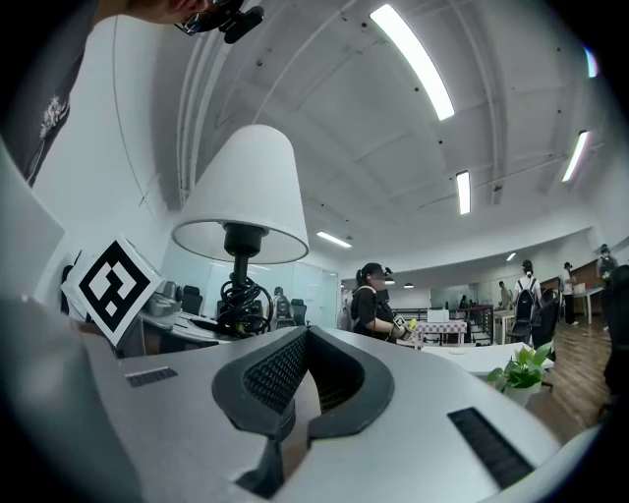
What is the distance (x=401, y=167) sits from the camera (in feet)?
7.98

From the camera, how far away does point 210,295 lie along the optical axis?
280.7 cm

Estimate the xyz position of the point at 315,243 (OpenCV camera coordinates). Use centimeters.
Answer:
(10.7, -26.2, 495.5)

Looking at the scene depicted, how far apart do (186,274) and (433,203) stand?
6052 millimetres

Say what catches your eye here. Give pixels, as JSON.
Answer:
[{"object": "lamp", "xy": [241, 197]}]

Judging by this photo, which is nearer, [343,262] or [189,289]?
[189,289]

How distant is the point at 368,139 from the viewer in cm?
205.5

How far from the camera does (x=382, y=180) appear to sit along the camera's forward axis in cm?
284.8

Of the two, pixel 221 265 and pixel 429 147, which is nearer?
pixel 429 147

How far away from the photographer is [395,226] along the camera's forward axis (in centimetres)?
425.7

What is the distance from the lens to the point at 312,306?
4.41m

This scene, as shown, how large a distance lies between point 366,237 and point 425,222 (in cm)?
195.0

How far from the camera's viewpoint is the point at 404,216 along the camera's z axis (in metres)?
3.86

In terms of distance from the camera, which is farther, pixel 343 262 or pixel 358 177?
pixel 343 262

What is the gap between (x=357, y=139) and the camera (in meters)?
2.09

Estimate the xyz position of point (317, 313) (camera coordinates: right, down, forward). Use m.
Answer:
(0.164, 1.999, 4.494)

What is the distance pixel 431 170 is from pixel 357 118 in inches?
71.66

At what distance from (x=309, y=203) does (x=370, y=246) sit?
99.21 inches
